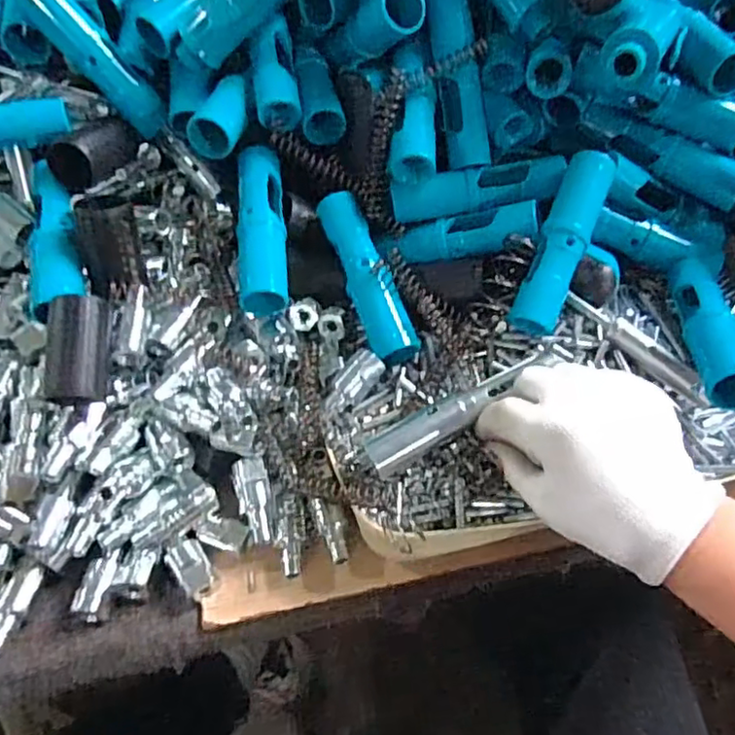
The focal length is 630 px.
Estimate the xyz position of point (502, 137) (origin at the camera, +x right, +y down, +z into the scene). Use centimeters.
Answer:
(9.9, -16.6, 44.9)

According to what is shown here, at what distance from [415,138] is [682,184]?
0.193 metres

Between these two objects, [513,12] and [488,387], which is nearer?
[488,387]

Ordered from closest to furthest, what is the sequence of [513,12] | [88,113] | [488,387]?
[488,387], [513,12], [88,113]

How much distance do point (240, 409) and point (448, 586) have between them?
630mm

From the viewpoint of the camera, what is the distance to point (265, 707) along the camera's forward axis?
0.876m

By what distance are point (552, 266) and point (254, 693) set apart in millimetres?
756

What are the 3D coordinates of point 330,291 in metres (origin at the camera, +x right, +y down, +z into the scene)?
(-0.024, -0.055, 0.457)

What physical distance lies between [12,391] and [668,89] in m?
0.478

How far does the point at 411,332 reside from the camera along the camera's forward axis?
16.25 inches

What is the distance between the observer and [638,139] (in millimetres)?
437

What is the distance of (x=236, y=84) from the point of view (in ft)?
1.508

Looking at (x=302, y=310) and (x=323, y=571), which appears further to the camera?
(x=302, y=310)

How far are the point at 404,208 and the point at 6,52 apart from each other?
1.042ft

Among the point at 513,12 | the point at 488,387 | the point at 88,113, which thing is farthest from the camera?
the point at 88,113

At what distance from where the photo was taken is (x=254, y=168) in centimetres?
44.8

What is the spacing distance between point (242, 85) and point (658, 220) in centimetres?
31.2

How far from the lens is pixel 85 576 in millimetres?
395

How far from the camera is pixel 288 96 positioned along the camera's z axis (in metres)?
0.442

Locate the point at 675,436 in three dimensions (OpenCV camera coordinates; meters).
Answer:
(0.165, 0.036, 0.322)

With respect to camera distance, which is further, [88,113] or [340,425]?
[88,113]

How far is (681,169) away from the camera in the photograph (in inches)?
16.86

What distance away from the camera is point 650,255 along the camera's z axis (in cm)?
43.4
